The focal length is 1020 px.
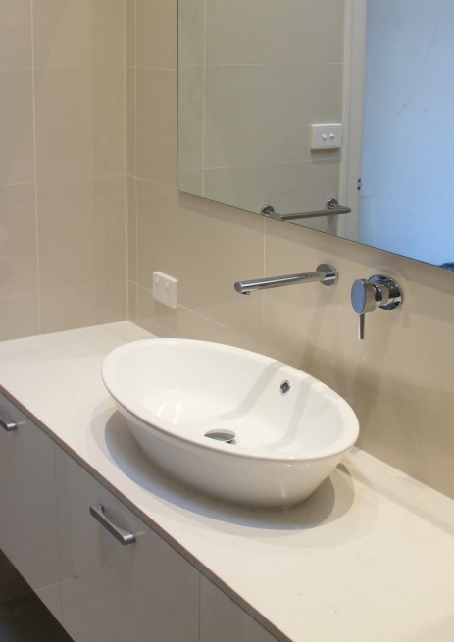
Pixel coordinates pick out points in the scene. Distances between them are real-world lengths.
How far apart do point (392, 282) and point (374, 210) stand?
0.14m

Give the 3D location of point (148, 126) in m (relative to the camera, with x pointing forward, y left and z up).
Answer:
(2.58, 0.20, 0.49)

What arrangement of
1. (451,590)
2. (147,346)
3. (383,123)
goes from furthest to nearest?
(147,346) > (383,123) > (451,590)

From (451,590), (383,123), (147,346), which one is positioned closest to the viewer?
(451,590)

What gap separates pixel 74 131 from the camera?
2.60 m

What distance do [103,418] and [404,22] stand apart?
1007 millimetres

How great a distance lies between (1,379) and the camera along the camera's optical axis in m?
2.37

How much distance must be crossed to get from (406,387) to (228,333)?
24.7 inches

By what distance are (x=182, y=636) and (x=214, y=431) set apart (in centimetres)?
48

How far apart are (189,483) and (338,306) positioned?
1.56 feet

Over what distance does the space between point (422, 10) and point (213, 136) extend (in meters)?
0.73

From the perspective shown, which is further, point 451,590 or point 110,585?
point 110,585

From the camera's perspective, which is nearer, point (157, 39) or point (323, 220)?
point (323, 220)

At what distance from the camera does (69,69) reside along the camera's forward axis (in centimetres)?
255

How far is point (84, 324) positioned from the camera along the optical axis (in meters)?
2.76

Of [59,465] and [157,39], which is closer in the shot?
[59,465]

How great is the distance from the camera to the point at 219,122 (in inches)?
90.4

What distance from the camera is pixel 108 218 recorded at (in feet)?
8.92

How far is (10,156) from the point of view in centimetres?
252

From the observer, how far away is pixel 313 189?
79.6 inches

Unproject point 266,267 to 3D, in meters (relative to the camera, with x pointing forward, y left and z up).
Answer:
(2.21, -0.09, 0.12)

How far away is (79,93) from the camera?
258cm

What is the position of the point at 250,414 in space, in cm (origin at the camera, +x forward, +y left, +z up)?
(210, -5, -19)
